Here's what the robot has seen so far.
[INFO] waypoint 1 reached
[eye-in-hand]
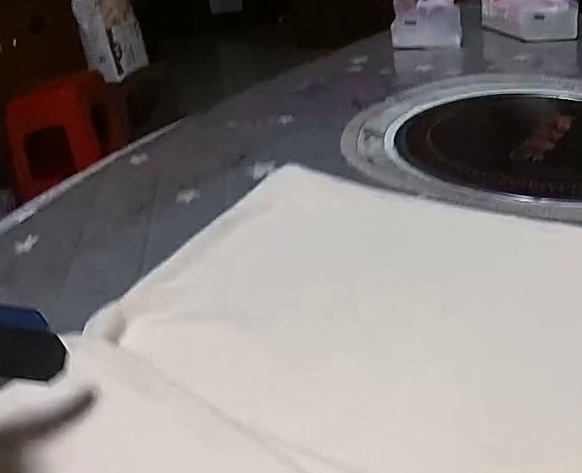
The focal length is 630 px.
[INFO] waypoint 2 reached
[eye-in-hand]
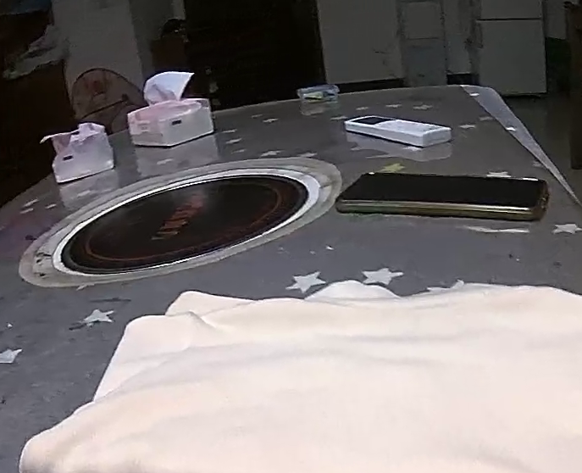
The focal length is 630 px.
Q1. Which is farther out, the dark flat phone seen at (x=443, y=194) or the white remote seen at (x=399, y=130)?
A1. The white remote, I'd say.

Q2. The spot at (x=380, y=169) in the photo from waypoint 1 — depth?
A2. I'd estimate 0.45 m.

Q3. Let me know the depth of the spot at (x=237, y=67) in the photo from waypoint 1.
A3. Maybe 3.82 m.

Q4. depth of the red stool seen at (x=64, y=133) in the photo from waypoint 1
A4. I'd estimate 1.98 m.

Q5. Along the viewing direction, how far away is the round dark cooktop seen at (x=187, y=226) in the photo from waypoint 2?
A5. Maybe 0.58 m.

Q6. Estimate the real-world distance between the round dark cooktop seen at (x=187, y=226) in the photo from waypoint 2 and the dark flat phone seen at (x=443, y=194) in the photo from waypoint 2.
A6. The distance is about 0.23 m.

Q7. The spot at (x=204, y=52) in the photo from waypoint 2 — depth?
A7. Close to 4.93 m.

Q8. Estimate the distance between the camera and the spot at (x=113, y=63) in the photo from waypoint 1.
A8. That's 2.23 m.

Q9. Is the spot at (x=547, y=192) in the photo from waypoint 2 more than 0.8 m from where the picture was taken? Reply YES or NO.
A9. NO

